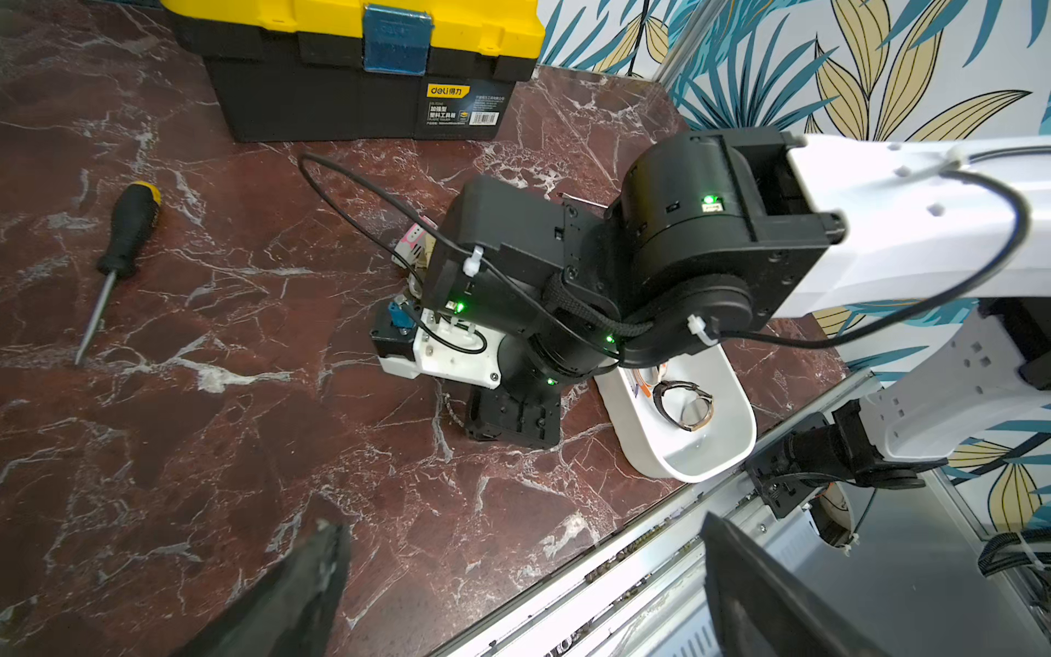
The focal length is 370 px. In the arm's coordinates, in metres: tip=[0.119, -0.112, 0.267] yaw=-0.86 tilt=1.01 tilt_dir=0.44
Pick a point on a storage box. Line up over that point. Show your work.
Storage box: pixel (319, 69)
Where the gripper would land: (404, 533)
Offset right in the image ≈ -0.149 m
Offset up in the image ≈ 0.384 m
Image right, in the arm's axes = (cos(yaw), sin(yaw)) = (cos(-0.86), sin(-0.86)) = (0.652, -0.758)
Image up, in the arm's axes = (-sin(yaw), cos(yaw)) = (0.758, 0.652)
Move = offset right × image right + offset up × image up = -0.149 × (0.652, -0.758) + 0.384 × (0.758, 0.652) = (0.194, 0.363) m
Target = tip + move = (0.119, -0.112) + (0.194, 0.363) = (0.313, 0.251) m
Length of the move = √(0.194² + 0.363²) = 0.412 m
Lined up already (within 0.02 m)? 0.412 ≥ 0.02, so no
